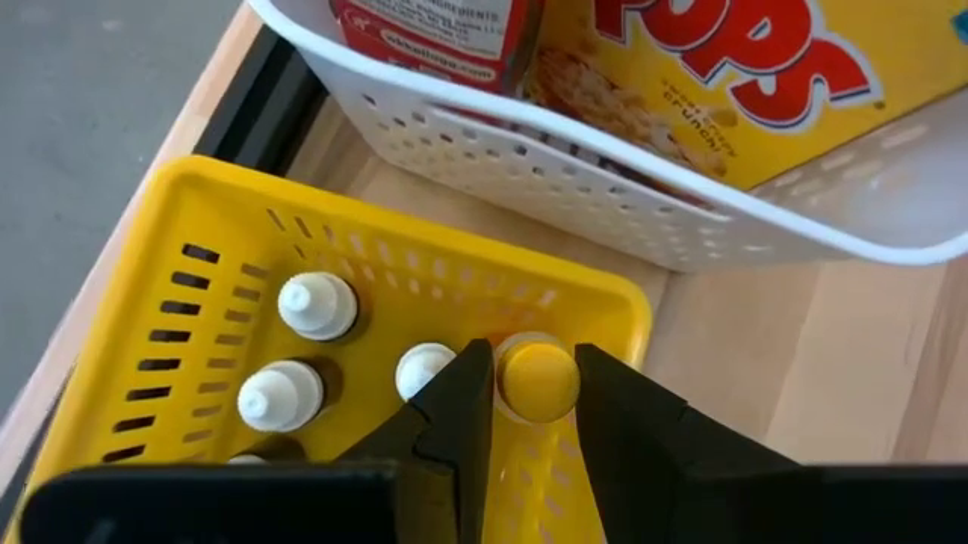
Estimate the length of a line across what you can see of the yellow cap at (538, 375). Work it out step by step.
Real size ~ 1.6 cm
Opposite edges: (538, 342), (538, 422)
Apparent size = 422 - 342 = 80 px
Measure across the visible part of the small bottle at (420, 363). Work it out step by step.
Real size ~ 1.5 cm
Opposite edges: (397, 386), (440, 345)
Apparent size = sqrt((440 - 397)**2 + (386 - 345)**2) = 59 px
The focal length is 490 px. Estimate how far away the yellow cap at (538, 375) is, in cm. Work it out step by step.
Distance = focal length * real size / apparent size = 490 * 1.6 / 80 = 9.8 cm
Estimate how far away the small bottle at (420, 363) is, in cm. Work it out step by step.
Distance = focal length * real size / apparent size = 490 * 1.5 / 59 = 12.5 cm
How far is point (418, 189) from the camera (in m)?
0.165
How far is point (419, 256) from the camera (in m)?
0.121
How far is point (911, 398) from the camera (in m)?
0.169
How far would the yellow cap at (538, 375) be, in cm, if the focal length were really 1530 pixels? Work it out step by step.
Distance = focal length * real size / apparent size = 1530 * 1.6 / 80 = 30.6 cm
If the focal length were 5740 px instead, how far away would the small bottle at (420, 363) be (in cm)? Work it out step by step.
Distance = focal length * real size / apparent size = 5740 * 1.5 / 59 = 145.9 cm
